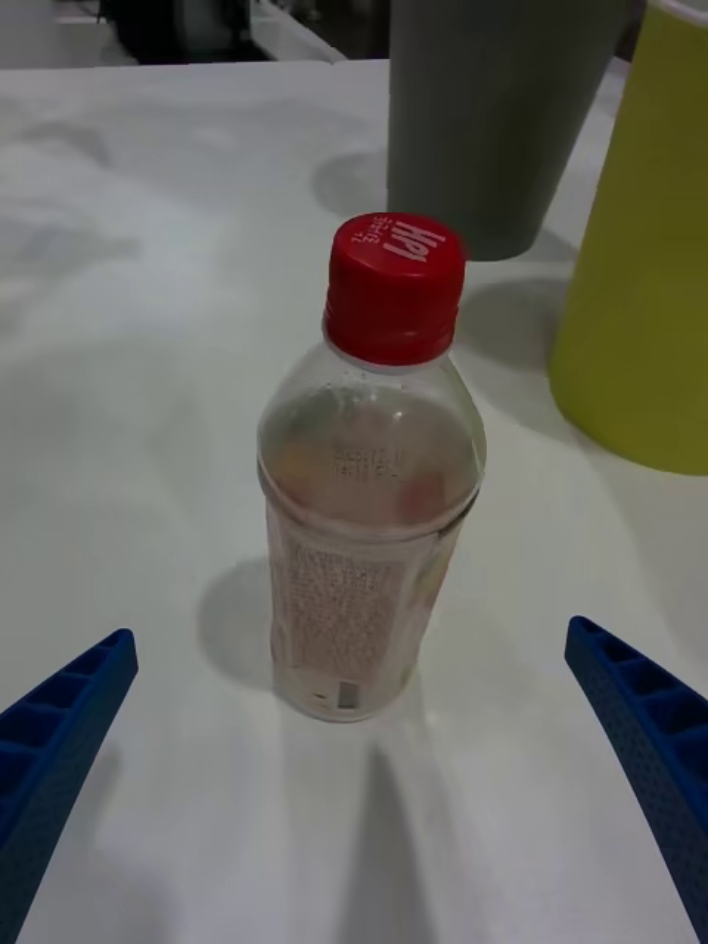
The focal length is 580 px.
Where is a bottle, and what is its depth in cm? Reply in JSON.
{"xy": [368, 474], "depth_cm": 14.6}
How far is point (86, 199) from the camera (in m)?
0.57
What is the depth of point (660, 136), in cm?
27.3
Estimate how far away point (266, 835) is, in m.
0.23
